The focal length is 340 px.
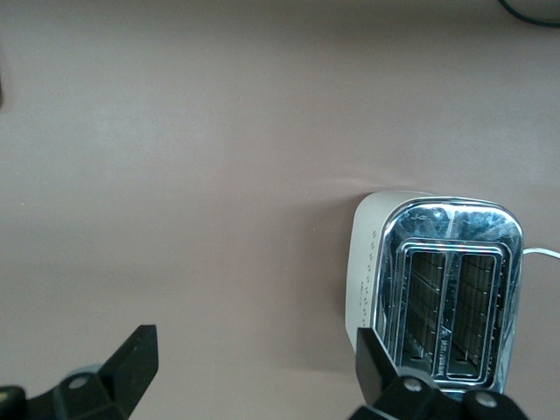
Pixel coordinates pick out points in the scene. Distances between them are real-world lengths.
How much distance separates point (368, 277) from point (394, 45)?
1.137ft

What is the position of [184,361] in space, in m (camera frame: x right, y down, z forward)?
(-0.162, 0.248, 0.555)

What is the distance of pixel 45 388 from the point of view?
56.2cm

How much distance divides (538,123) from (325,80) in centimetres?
32.8

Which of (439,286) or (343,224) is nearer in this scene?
(439,286)

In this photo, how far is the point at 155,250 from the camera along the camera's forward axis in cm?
53.7

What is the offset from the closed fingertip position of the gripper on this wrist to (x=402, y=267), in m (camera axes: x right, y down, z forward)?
(0.135, -0.002, 0.188)

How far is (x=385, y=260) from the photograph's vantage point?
355 mm

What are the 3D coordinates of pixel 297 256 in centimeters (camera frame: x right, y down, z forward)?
(2.2, 7.2, 53.5)

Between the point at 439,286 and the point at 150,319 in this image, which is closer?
the point at 439,286

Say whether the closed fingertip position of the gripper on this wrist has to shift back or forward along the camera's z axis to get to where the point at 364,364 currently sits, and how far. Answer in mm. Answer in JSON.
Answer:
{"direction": "back", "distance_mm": 31}

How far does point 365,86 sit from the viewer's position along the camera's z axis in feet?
1.66

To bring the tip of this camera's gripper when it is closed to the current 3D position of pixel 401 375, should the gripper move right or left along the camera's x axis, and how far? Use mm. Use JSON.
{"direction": "right", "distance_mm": 50}

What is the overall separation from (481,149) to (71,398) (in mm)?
572

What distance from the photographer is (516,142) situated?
51.1 cm

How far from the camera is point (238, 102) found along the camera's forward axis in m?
0.51

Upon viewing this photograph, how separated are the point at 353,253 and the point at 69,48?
1.726 ft

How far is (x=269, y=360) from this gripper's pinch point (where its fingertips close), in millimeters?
430

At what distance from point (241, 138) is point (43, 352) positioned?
1.584 feet

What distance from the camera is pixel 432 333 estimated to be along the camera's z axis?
1.226 feet

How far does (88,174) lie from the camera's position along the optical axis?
1.729ft

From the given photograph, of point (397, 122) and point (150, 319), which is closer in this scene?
point (397, 122)

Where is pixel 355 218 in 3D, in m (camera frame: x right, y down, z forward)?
(0.108, 0.010, 0.503)

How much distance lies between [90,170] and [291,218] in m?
0.32

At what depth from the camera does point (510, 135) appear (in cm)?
51.0
